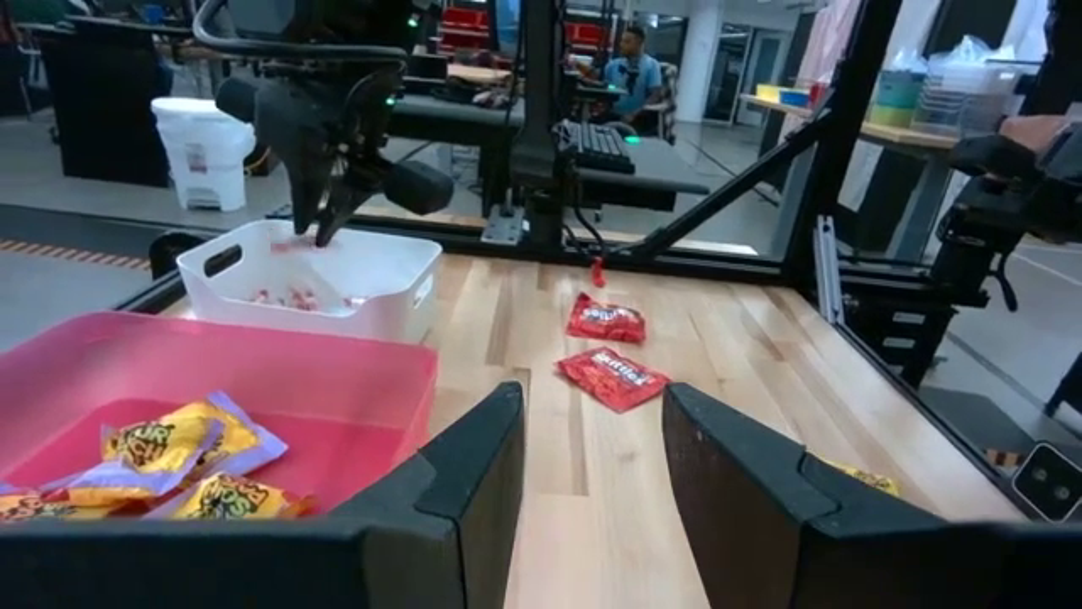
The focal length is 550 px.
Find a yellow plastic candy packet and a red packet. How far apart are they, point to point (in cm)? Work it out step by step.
Yellow plastic candy packet: pixel (227, 498), depth ≈ 28.5 cm
Red packet: pixel (614, 379), depth ≈ 49.1 cm
Gap across the image ≈ 23.2 cm
Depth gap = 49.1 - 28.5 = 20.6 cm
Straight-line distance = √(gap across the image² + depth gap²) = √(23.2² + 20.6²) = 31.0 cm
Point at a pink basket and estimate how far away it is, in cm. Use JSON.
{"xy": [119, 366], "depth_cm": 39.1}
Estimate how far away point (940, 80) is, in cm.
203.8
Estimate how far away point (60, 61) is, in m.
3.37
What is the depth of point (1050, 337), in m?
2.94
